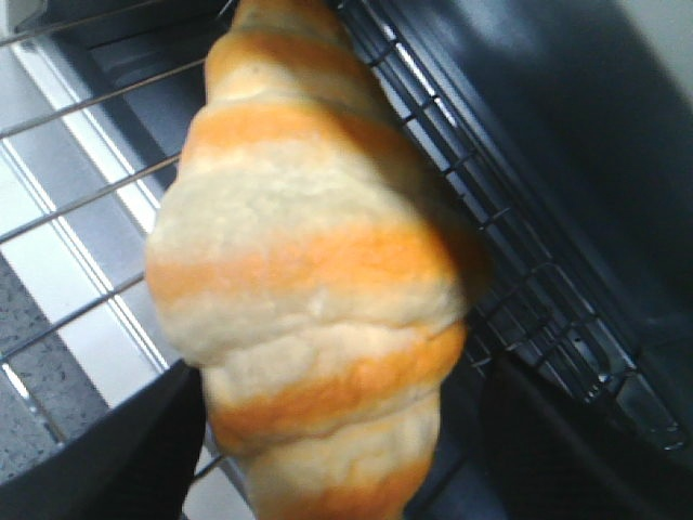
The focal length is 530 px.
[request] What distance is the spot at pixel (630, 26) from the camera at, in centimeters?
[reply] 16.0cm
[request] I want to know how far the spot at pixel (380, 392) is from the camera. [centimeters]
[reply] 9.5cm
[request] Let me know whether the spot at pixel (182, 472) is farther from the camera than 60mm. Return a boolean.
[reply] true
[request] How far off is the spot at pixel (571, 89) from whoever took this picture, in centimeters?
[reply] 19.0cm
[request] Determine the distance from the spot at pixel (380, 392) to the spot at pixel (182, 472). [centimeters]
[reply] 3.8cm
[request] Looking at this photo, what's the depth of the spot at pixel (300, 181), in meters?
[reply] 0.098m
